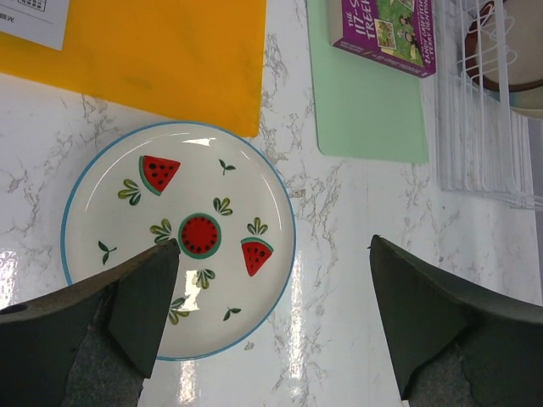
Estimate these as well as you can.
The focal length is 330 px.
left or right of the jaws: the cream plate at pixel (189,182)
left

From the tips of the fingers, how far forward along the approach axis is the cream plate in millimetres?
129

